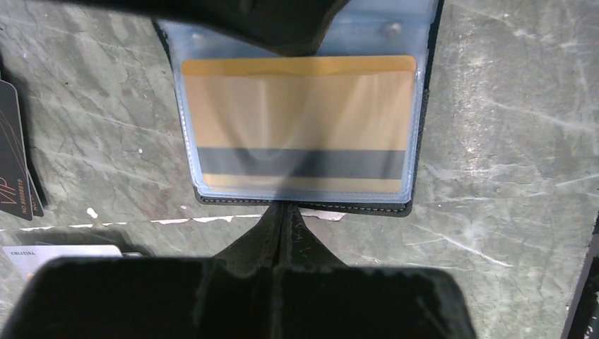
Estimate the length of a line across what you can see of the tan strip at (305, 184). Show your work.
Actual span ≈ 8.4 cm
Endpoints: (204, 182), (399, 187)
Span in the image = √((399 - 204)² + (187 - 182)²) = 195 px
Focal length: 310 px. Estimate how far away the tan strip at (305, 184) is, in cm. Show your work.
Depth = focal length × actual span / span in the image = 310 × 8.4 / 195 = 13.4 cm
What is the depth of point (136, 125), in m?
0.15
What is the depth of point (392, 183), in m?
0.12
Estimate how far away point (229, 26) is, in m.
0.08
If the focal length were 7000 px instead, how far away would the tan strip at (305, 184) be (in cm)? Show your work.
Depth = focal length × actual span / span in the image = 7000 × 8.4 / 195 = 301.5 cm
